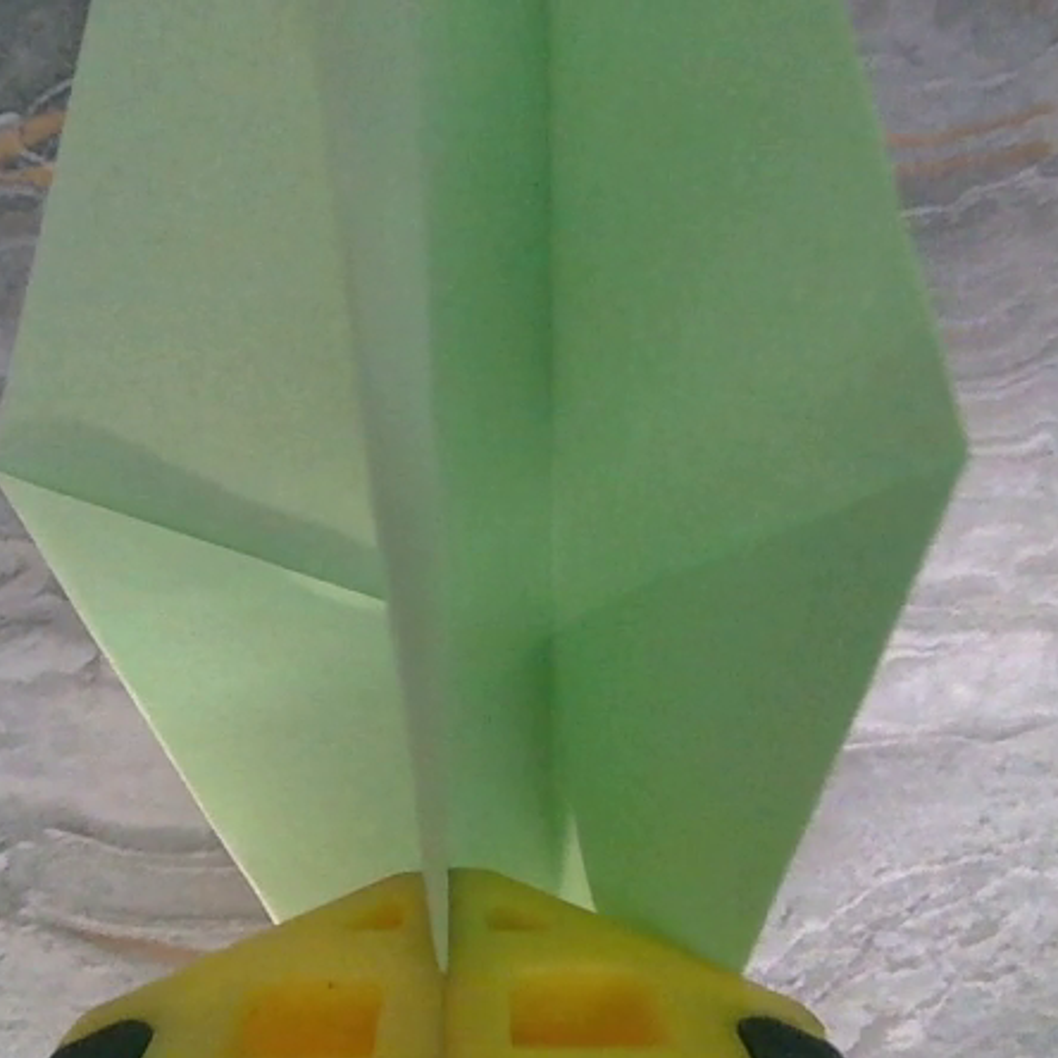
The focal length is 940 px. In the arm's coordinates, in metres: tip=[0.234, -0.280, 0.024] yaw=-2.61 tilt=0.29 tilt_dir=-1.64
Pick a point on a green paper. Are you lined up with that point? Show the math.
Green paper: pixel (480, 451)
Where the gripper would land: (424, 873)
Offset right in the picture ≈ 0.005 m
Offset up in the picture ≈ 0.047 m
Picture right, in the arm's axes = (cos(yaw), sin(yaw)) = (cos(-2.61), sin(-2.61)) = (-0.862, -0.507)
Picture up, in the arm's axes = (-sin(yaw), cos(yaw)) = (0.507, -0.862)
Move = offset right * picture right + offset up * picture up = 0.005 * (-0.862, -0.507) + 0.047 * (0.507, -0.862) = (0.020, -0.043) m
Goal = tip + move = (0.234, -0.280) + (0.020, -0.043) = (0.254, -0.323) m
Distance to move = sqrt(0.020^2 + (-0.043)^2) = 0.047 m
Lined up (within 0.02 m)? 0.047 >= 0.02, so no
